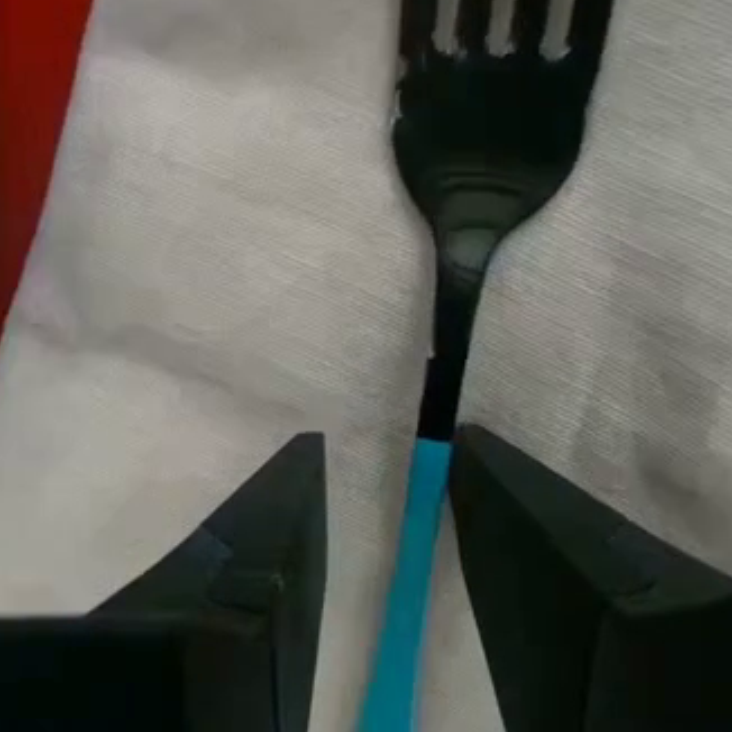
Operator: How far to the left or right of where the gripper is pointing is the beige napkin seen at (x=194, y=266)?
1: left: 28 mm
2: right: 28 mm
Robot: 1
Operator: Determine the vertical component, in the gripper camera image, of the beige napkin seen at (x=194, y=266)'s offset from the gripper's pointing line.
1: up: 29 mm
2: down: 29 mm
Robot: 1
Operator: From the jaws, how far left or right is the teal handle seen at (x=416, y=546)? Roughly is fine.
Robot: right: 3 mm
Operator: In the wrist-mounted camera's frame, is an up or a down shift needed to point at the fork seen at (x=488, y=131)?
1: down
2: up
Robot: 2
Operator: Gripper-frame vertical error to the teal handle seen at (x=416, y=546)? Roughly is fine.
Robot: down: 9 mm
